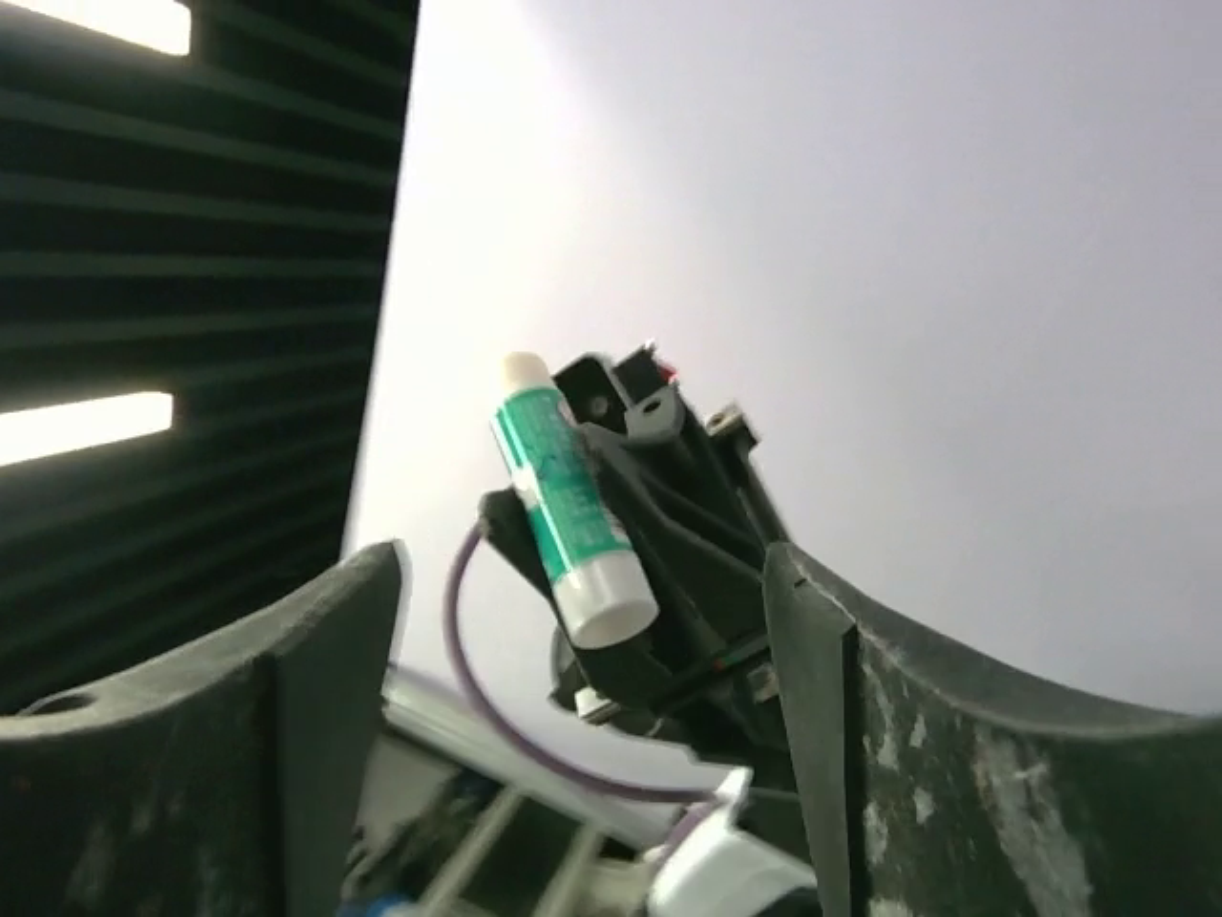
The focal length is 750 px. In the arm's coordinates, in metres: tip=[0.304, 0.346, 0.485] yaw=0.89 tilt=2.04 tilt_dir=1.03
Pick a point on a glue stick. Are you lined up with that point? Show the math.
Glue stick: at (600, 587)
Going straight down, the gripper lands at: (587, 562)
Gap right in the image ≈ -0.002 m
Gap up in the image ≈ 0.005 m (measured parallel to the ground, though from here the point appears below the landing spot)
Image right, in the arm's axes = (cos(yaw), sin(yaw)) = (cos(0.89), sin(0.89)) = (0.629, 0.777)
Image up, in the arm's axes = (-sin(yaw), cos(yaw)) = (-0.777, 0.629)
Move = gap right × image right + gap up × image up = -0.002 × (0.629, 0.777) + 0.005 × (-0.777, 0.629) = (-0.005, 0.002) m
New position = tip + move = (0.304, 0.346) + (-0.005, 0.002) = (0.299, 0.348) m
Length of the move = √((-0.005)² + 0.002²) = 0.005 m
Lined up (within 0.02 m)? 0.005 < 0.02, so yes
